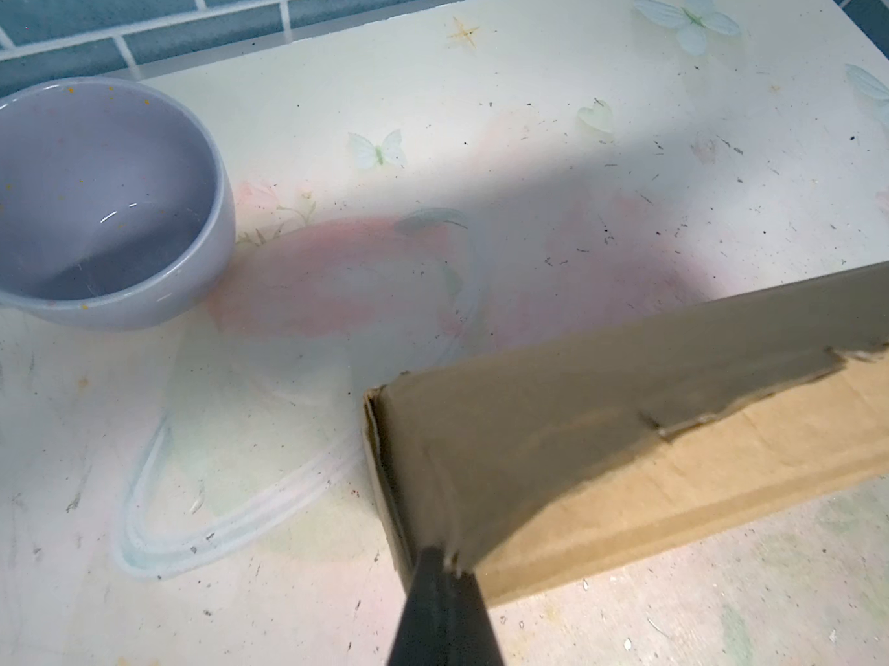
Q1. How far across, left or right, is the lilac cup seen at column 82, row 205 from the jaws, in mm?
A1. Left: 208 mm

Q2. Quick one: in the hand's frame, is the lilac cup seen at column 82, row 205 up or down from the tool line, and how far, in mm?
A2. Up: 26 mm

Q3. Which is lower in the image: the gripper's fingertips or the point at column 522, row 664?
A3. The point at column 522, row 664

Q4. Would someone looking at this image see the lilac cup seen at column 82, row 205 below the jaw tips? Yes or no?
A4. No

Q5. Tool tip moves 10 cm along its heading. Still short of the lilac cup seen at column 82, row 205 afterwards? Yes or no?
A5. Yes

